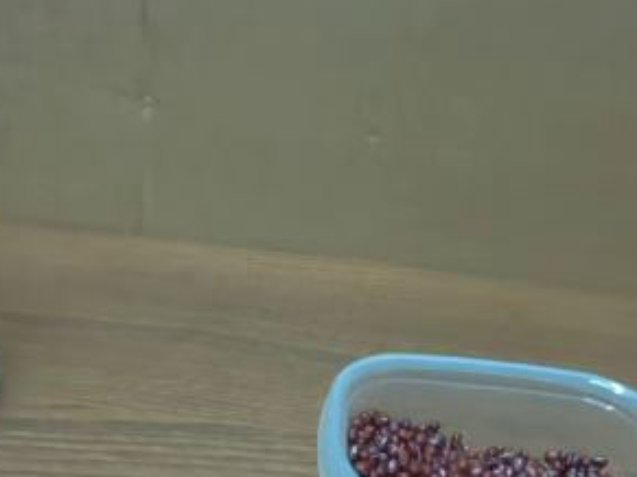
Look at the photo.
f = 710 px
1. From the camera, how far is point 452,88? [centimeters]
About 57.4 centimeters.
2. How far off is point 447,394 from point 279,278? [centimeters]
~25.7 centimeters
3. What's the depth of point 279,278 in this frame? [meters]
About 0.580 meters.
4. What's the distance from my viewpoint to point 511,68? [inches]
Point 511,68 sits about 22.3 inches away.
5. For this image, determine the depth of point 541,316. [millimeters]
Somewhere near 568 millimeters.
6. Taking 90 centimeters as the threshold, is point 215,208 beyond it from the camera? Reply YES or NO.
NO.
